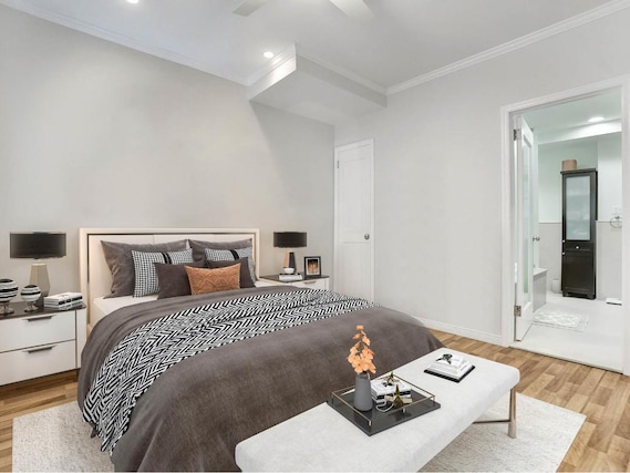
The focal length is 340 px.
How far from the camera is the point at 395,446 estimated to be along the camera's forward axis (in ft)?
3.71

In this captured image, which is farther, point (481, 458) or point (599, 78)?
point (599, 78)

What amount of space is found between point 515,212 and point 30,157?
4258mm

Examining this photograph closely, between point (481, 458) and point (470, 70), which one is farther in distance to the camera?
point (470, 70)

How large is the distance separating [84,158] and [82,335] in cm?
150

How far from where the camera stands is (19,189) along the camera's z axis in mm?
2786

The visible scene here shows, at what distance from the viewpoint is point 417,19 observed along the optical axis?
2.85 m

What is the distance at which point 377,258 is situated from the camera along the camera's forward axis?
4.46 m

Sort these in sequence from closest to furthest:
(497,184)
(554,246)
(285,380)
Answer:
(285,380) → (497,184) → (554,246)

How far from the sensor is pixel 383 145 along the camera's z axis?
14.3 ft

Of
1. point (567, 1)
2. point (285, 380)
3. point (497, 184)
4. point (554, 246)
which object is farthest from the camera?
point (554, 246)

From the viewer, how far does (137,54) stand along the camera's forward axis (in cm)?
333

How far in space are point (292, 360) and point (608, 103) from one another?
17.2 ft

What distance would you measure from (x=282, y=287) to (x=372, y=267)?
72.4 inches

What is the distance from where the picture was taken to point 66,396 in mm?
2448

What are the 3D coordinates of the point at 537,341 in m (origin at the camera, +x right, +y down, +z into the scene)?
(2.23, 1.05, 3.32)

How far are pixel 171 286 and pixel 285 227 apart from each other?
1957mm

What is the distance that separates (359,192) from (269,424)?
364 cm

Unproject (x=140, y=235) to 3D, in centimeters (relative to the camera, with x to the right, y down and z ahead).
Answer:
(-162, -1, 325)

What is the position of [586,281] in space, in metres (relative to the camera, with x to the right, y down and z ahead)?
(4.49, 0.75, 5.46)

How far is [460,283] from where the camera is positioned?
11.8 ft

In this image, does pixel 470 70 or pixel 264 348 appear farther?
pixel 470 70

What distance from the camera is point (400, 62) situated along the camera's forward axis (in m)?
3.59
